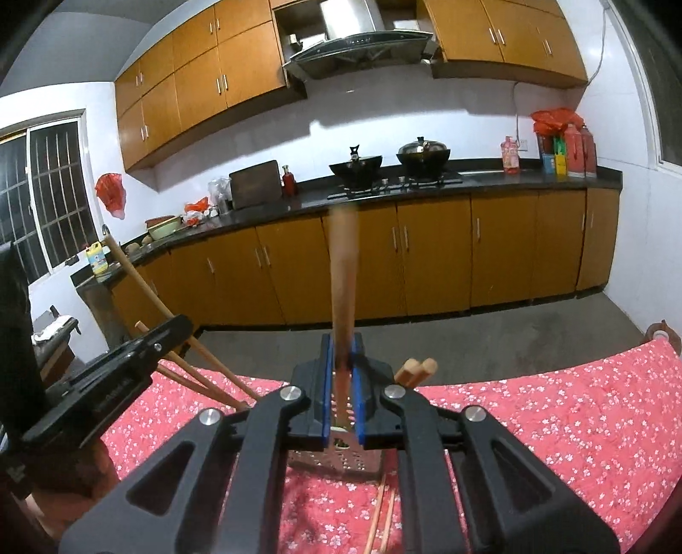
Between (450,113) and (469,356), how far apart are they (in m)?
1.53

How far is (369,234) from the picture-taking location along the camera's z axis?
130.8 cm

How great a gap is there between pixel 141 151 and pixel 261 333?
5.846 feet

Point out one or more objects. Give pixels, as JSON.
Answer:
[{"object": "table", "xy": [576, 405]}, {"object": "dark countertop", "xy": [490, 179]}, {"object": "range hood", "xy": [358, 43]}, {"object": "wooden handle", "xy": [343, 273]}]

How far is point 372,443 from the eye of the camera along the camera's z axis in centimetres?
6.6

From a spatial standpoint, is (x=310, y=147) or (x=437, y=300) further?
(x=310, y=147)

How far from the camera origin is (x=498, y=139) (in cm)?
140.4

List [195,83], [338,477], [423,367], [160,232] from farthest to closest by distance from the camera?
1. [160,232]
2. [195,83]
3. [338,477]
4. [423,367]

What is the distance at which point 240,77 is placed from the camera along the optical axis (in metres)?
1.18

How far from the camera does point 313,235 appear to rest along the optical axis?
4.455 feet

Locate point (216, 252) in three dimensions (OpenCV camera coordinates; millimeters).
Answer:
(-770, -160, 1508)

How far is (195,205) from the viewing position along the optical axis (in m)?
1.92

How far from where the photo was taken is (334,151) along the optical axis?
167.1cm

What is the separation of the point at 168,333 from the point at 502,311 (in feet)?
5.48

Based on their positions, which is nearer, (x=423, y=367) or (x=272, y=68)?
(x=423, y=367)

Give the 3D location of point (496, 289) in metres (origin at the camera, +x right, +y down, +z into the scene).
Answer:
(0.902, 0.064, 1.316)

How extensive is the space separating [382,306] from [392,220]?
1.650 ft

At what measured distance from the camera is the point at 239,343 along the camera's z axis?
166.3 centimetres
